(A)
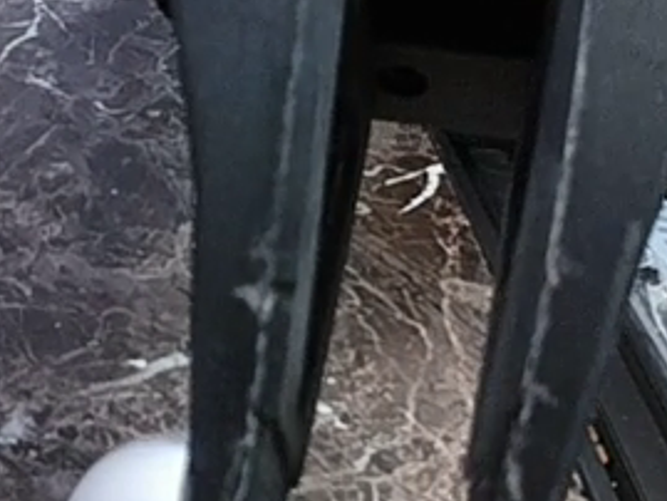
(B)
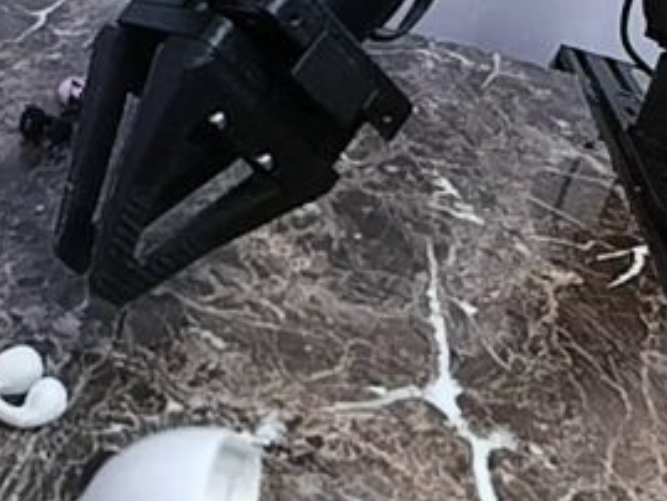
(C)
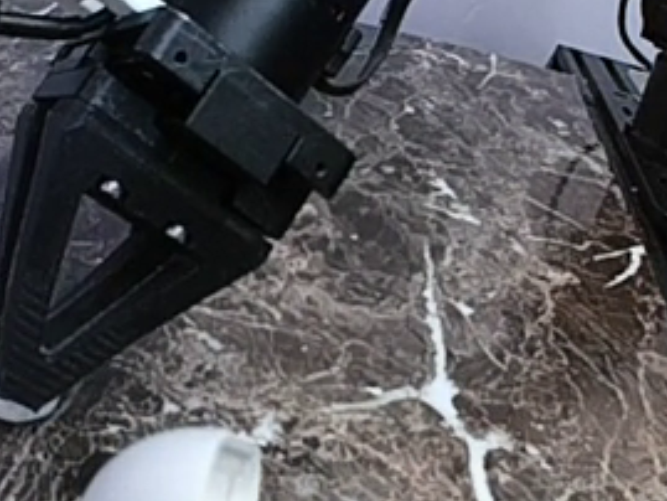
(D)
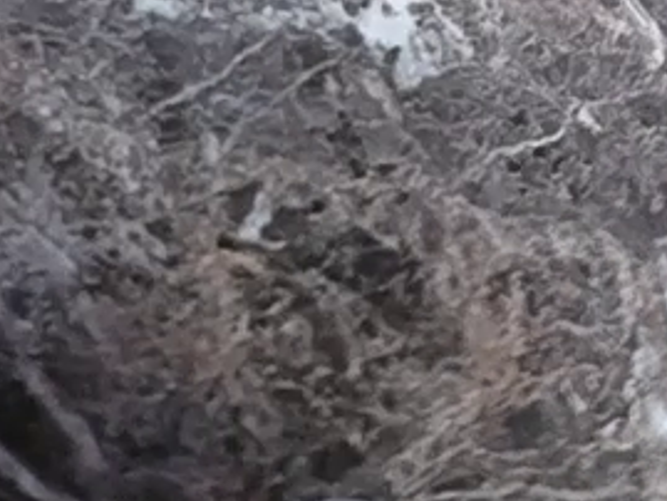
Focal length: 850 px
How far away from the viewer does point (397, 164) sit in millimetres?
161 millimeters
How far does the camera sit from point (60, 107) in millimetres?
122 millimeters
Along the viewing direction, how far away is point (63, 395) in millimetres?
109 millimeters
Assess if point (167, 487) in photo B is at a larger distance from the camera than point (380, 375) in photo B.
no
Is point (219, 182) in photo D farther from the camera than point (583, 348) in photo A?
yes
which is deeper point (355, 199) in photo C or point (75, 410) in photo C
point (355, 199) in photo C
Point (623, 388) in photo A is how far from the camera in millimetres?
292 millimeters
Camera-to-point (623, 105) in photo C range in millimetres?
591 millimeters
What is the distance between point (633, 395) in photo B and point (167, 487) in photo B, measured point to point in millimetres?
282 millimeters
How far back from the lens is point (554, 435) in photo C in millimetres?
288 millimeters
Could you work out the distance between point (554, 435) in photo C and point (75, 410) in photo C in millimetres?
162 millimeters
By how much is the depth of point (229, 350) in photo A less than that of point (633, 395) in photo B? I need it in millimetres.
246 millimeters
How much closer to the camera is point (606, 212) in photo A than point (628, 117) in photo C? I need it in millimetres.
506 millimeters
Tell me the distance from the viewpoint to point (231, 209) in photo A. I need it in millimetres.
69 millimeters
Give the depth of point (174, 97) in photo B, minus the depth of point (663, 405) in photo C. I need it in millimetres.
-86 millimeters
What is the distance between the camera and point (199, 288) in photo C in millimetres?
222 millimeters
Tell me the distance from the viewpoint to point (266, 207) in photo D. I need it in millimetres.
140 millimeters
